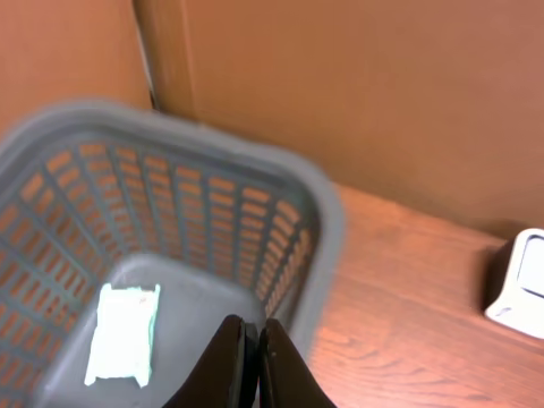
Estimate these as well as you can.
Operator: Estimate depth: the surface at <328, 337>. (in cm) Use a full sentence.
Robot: The distance from the camera to the surface at <328, 337> is 51.1 cm.
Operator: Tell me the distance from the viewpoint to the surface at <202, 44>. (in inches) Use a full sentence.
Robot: The estimated depth of the surface at <202, 44> from the camera is 23.3 in.
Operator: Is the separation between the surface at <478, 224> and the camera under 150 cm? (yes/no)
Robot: Yes.
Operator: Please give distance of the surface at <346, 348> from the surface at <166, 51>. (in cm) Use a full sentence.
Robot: The Euclidean distance from the surface at <346, 348> to the surface at <166, 51> measures 56.0 cm.
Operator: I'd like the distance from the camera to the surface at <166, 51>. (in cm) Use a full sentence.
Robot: Looking through the camera, the surface at <166, 51> is about 63.4 cm away.
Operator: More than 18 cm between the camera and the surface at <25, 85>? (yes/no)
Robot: Yes.
